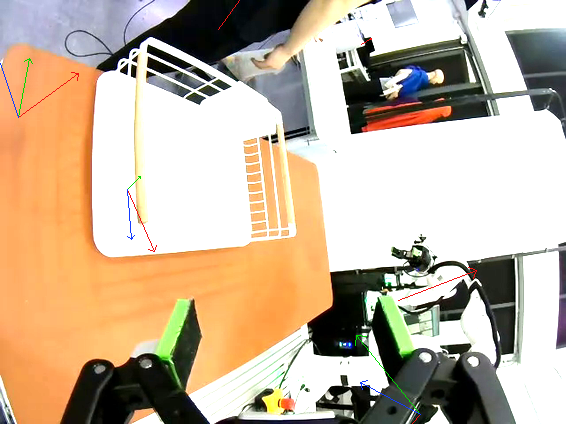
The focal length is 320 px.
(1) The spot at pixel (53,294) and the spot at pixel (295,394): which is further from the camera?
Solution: the spot at pixel (295,394)
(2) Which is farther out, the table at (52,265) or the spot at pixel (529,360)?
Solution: the spot at pixel (529,360)
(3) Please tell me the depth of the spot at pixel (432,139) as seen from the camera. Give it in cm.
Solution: approx. 176.6 cm
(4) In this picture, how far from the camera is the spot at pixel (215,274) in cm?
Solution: approx. 64.9 cm
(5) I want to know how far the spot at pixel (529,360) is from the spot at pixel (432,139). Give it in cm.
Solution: approx. 340.5 cm
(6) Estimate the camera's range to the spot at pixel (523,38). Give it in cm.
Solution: approx. 276.5 cm
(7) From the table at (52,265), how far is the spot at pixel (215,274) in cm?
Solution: approx. 35.1 cm
